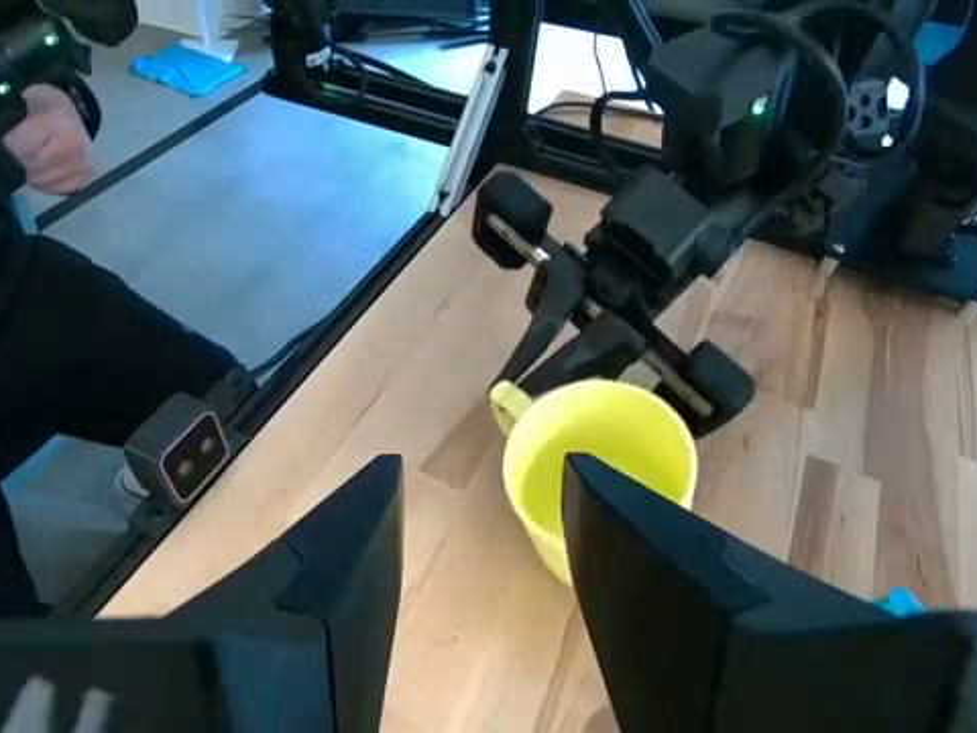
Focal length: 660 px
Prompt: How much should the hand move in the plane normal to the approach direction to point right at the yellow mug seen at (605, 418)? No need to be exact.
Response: 7 centimeters to the right, 7 centimeters down

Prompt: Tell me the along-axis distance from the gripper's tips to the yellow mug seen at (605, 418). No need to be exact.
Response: 18 centimeters

